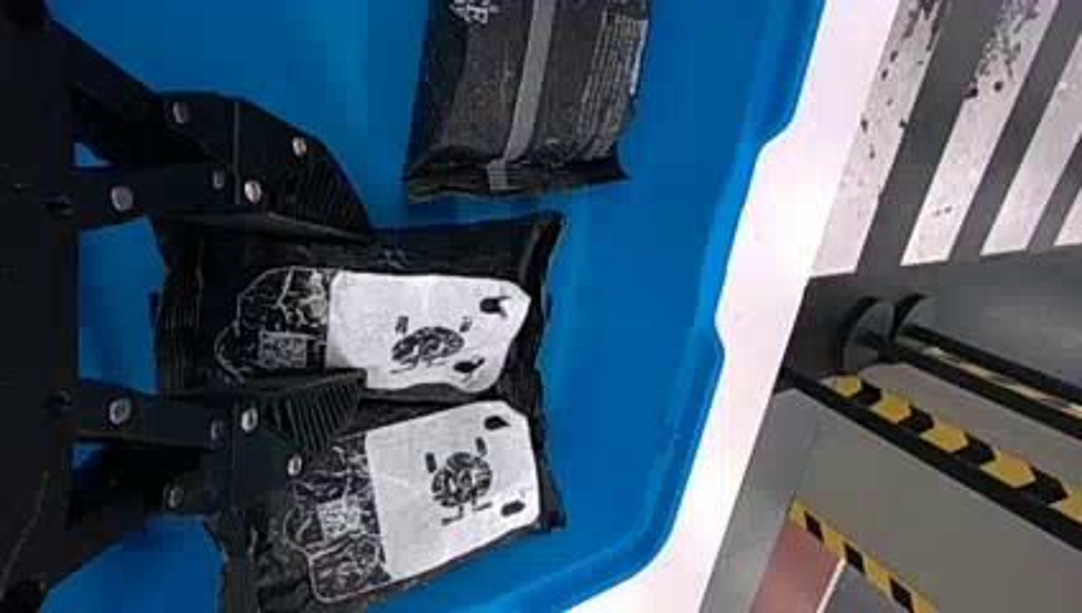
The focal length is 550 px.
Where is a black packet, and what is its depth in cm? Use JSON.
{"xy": [532, 65], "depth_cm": 17.5}
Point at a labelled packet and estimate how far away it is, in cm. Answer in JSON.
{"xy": [412, 307], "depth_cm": 17.7}
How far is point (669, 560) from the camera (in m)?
0.438
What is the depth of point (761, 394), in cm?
41.1
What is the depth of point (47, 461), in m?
0.089
